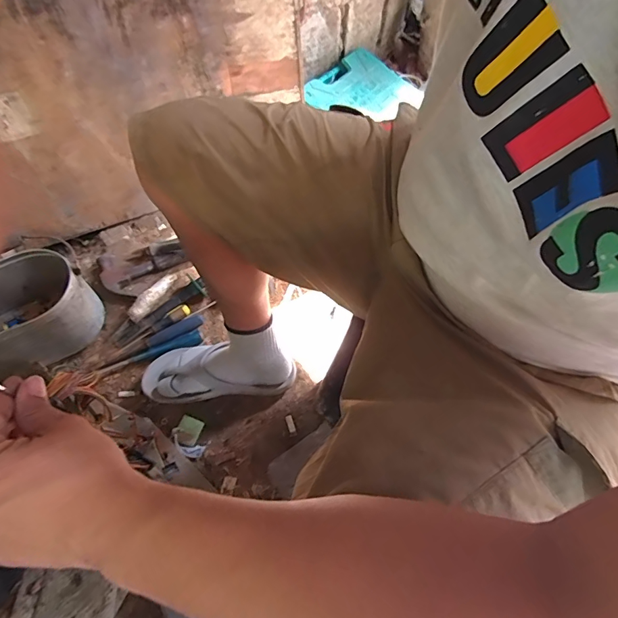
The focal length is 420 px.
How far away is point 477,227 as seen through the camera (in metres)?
0.27

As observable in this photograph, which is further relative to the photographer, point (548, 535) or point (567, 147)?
point (567, 147)

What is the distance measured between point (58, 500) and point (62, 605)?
169mm

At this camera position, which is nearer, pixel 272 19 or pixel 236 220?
pixel 236 220

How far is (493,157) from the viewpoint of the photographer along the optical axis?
22.1cm

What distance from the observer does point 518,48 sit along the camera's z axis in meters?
0.19

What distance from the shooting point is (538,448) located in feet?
0.87

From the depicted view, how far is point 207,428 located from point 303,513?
586 mm

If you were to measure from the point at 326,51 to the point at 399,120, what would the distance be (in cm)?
91.9

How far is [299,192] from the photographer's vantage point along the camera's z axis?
1.389ft

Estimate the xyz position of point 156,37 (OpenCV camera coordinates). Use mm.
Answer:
(-303, -539, 825)

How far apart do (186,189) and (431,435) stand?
331 mm

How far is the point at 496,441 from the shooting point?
0.27 m

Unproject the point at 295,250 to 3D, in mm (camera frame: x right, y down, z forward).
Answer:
(-15, -65, 461)

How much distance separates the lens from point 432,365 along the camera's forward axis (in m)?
0.33

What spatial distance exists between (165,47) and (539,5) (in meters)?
0.87

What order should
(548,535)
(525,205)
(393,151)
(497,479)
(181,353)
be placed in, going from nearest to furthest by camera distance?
(548,535) → (525,205) → (497,479) → (393,151) → (181,353)

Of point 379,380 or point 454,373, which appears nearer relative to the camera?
point 454,373

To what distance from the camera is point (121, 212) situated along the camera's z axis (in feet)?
3.18

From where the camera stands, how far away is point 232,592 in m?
0.18

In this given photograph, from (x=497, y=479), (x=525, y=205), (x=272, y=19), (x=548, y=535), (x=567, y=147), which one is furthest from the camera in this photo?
(x=272, y=19)

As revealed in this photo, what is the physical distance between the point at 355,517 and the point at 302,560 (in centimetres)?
3.2

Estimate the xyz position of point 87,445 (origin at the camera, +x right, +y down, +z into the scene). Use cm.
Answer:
(-12.8, 7.9, 24.2)
